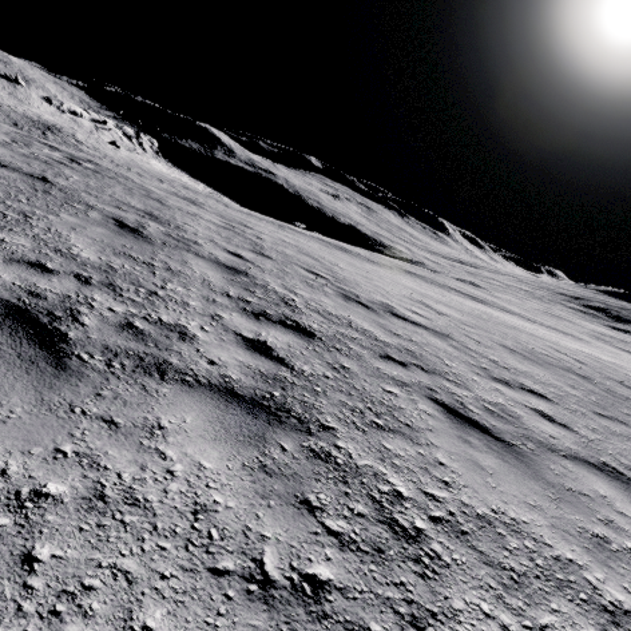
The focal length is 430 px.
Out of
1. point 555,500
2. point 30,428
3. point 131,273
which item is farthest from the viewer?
point 131,273

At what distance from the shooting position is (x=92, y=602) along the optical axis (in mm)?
1601

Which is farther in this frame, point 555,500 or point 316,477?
point 555,500

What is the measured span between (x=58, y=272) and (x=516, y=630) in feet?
15.4

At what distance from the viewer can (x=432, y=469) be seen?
3.34 metres

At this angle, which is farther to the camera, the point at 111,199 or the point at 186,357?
the point at 111,199

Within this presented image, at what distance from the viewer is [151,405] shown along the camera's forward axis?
286 cm

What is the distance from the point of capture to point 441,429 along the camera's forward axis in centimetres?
410

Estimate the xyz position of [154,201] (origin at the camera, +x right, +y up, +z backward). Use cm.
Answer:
(-380, 268, -1040)

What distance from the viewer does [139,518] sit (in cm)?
201

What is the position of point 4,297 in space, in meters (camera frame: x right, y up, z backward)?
(-2.46, 0.13, -3.50)

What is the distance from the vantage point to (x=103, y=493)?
207 centimetres

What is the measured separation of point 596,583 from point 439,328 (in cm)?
632

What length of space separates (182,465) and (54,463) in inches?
24.5

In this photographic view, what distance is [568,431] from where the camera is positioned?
18.0 feet

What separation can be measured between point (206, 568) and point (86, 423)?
1141 mm

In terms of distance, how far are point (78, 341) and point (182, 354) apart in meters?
0.77

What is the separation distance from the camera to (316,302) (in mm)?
6990

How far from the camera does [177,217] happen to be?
31.0 ft

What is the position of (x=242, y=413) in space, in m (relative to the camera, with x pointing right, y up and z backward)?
(-0.53, -0.73, -3.15)

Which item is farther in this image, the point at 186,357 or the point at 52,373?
the point at 186,357

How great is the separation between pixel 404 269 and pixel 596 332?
40.2m

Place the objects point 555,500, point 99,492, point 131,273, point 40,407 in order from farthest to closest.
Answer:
point 131,273 > point 555,500 > point 40,407 > point 99,492
